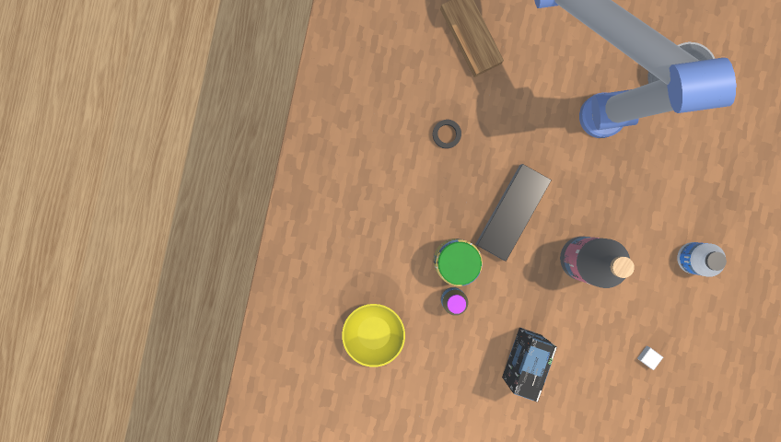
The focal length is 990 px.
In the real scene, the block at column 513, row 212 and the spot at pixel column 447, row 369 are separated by 0.29m, point to point.
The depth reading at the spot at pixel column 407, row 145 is 1.69m.
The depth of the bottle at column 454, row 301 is 1.60m.
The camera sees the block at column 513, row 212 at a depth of 1.65m.
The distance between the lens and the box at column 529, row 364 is 1.54m.
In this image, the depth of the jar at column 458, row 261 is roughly 1.58m.
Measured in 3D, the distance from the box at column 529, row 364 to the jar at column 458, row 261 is 0.20m.
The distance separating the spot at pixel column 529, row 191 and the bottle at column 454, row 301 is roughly 0.23m.
